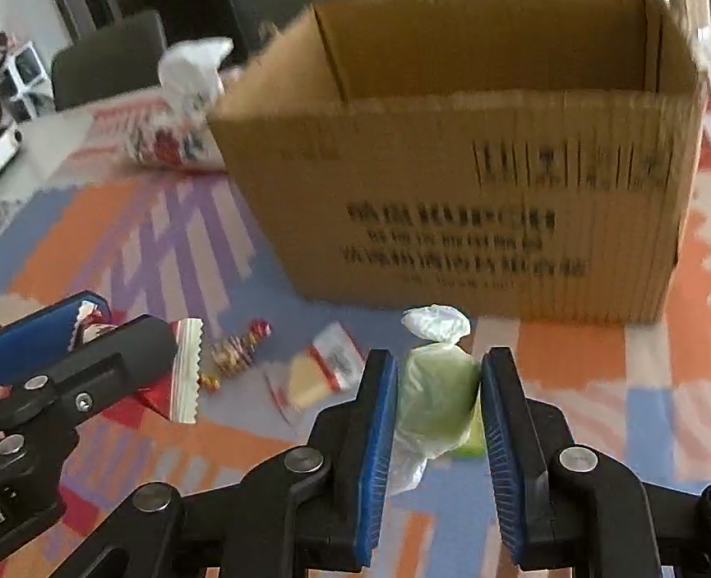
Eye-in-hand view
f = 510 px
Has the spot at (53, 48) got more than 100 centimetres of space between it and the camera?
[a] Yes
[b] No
a
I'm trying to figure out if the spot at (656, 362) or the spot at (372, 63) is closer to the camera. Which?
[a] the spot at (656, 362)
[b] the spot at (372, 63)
a
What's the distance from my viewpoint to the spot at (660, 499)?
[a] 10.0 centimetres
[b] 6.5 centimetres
b
